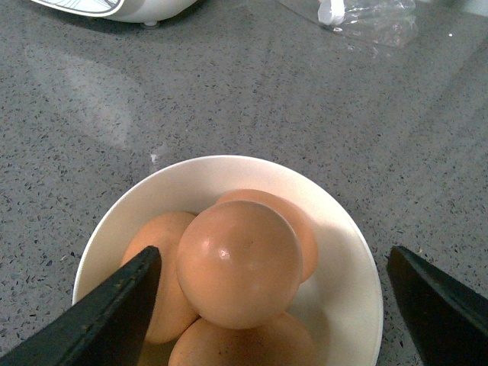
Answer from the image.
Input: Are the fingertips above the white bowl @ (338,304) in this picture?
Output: Yes.
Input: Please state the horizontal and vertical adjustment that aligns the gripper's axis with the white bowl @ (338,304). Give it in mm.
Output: 33 mm right; 41 mm down.
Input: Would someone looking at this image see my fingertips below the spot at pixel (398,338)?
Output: No.
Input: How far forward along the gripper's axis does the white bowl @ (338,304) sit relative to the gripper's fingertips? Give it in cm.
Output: 1.3 cm.
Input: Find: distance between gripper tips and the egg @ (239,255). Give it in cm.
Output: 1.6 cm.
